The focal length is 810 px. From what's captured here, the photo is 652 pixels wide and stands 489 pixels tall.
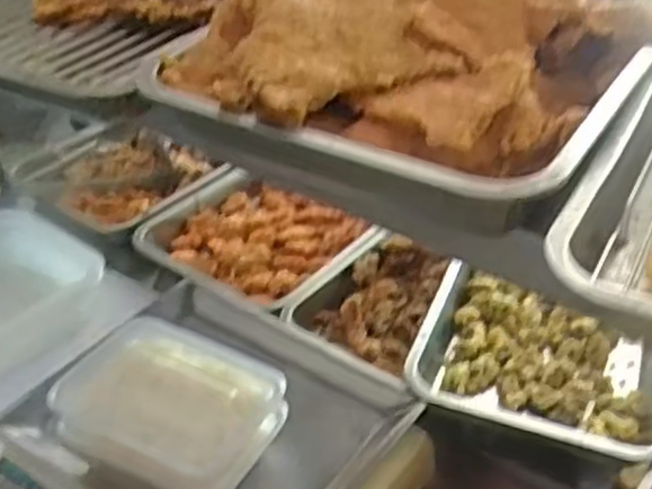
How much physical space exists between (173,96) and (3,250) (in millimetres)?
621

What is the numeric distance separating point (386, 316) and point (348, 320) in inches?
1.93

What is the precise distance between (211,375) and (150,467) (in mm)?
87

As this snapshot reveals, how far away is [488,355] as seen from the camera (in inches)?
32.89

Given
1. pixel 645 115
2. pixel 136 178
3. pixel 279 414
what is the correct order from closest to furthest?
pixel 645 115 < pixel 279 414 < pixel 136 178

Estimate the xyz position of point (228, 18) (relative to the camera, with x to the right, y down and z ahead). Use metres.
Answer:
(-0.058, -0.140, 0.524)

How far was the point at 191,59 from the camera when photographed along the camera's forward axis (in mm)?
499

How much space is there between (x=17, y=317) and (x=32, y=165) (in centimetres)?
36.2

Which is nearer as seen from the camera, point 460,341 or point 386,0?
point 386,0

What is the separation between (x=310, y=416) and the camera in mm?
759

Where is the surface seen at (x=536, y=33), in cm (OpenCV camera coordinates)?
(13.1, -13.1, 49.5)

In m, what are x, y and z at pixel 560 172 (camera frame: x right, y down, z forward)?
(0.115, -0.035, 0.386)

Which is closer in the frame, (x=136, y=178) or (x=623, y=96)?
(x=623, y=96)

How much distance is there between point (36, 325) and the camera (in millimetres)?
982

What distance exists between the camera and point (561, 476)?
0.823 m

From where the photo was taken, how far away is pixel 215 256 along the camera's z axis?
1.109 meters

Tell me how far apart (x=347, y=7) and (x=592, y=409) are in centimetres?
49.5

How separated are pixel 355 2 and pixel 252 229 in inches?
25.65

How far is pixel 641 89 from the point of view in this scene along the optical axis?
0.458 metres

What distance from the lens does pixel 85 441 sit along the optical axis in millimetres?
712

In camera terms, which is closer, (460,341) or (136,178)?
(460,341)

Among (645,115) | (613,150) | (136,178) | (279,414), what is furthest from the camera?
(136,178)

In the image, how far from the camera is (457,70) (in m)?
0.467
